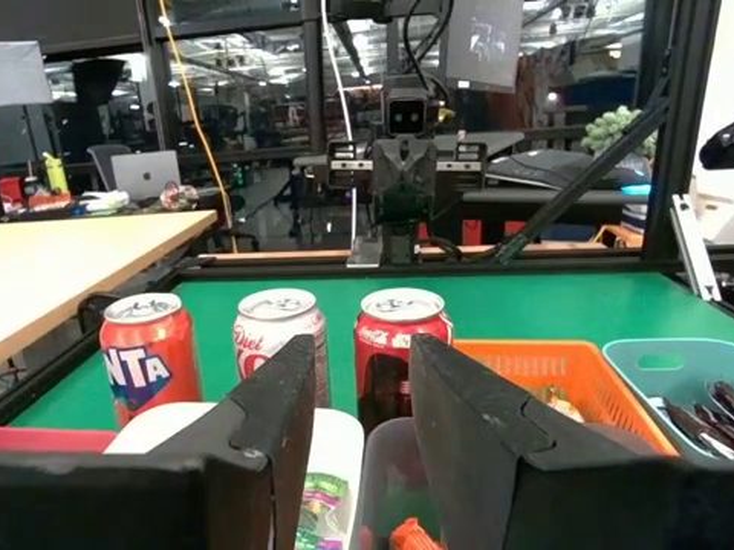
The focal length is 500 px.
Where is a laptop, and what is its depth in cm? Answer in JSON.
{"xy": [146, 170], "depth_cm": 238.3}
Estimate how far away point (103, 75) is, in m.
3.483
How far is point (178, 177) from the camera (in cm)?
240.9
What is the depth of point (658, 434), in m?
0.277
